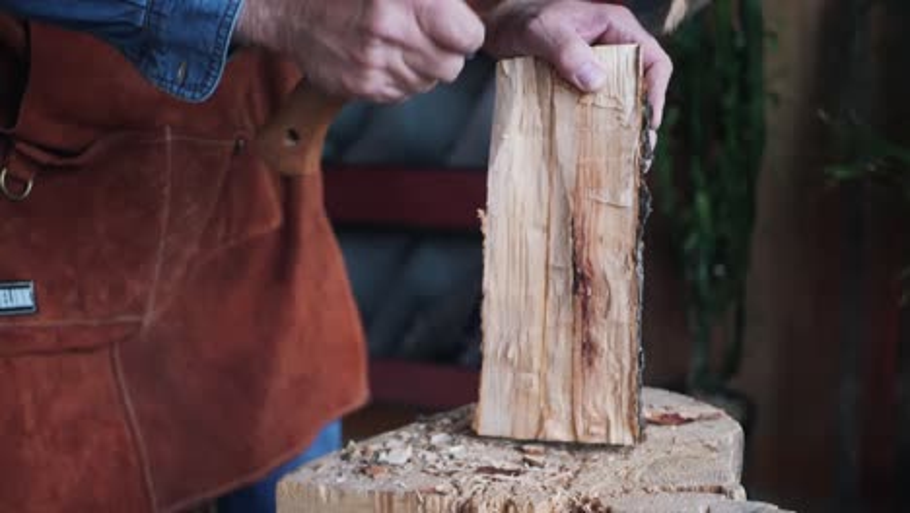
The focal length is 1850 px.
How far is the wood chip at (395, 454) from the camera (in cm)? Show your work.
Endpoints: (379, 457), (412, 454)
Real size ≈ 2.0 cm
Apparent size = √((412 - 379)² + (457 - 454)²) = 33 px
Distance = focal length × real size / apparent size = 1850 × 2.0 / 33 = 112.1 cm
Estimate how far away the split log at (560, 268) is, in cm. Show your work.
Endpoints: (597, 47), (582, 442)
Real size ≈ 24.3 cm
Apparent size = √((597 - 582)² + (442 - 47)²) = 395 px
Distance = focal length × real size / apparent size = 1850 × 24.3 / 395 = 113.8 cm
